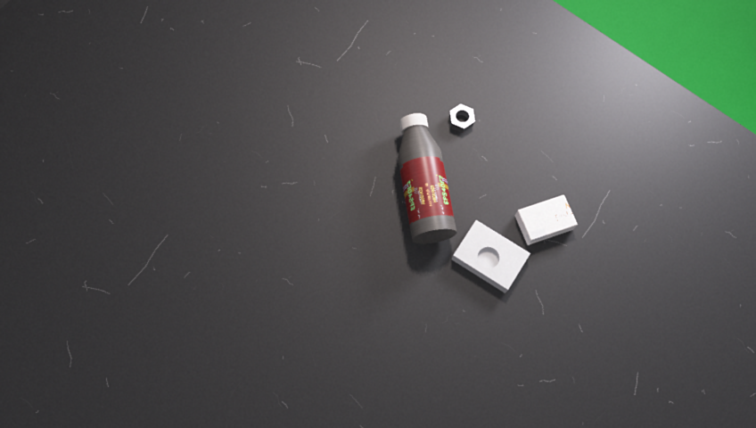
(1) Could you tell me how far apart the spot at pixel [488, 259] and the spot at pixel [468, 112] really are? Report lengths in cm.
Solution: 17 centimetres
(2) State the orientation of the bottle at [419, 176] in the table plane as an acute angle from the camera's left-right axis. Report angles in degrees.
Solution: 81°
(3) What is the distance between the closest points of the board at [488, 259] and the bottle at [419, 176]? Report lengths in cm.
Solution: 1 centimetre
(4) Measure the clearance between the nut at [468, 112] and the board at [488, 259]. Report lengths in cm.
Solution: 11 centimetres
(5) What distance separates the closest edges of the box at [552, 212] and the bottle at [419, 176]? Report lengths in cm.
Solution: 7 centimetres
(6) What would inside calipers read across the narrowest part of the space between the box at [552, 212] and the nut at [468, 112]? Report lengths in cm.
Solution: 11 centimetres
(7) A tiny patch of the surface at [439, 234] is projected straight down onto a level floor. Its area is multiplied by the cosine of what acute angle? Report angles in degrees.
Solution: 90°
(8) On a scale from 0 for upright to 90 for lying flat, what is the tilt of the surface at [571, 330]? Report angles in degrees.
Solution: 90°
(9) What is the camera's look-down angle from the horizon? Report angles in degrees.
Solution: 71°
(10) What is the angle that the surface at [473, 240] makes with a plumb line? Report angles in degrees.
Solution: 90°
